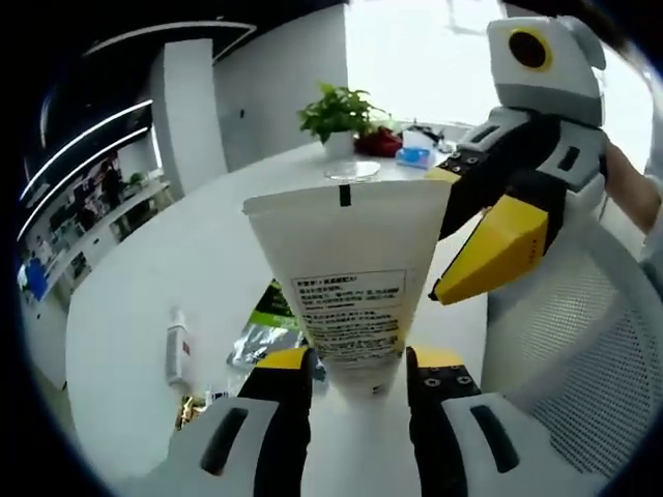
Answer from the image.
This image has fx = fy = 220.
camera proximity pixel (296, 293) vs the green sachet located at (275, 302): pixel (296, 293)
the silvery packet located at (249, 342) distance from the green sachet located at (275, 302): 6.4 cm
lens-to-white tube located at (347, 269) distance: 6.9 cm
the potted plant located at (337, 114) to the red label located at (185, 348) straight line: 90.0 cm
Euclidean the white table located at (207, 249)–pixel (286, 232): 44.2 cm
